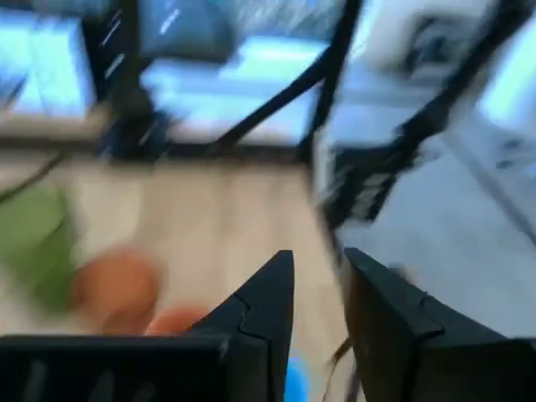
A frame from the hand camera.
> how far forward must the claw go to be level with the green tumbler at (21,232)
Approx. 0.238 metres
> Looking down from my wrist, is the green tumbler at (21,232) off to my left? (yes/no)
Yes
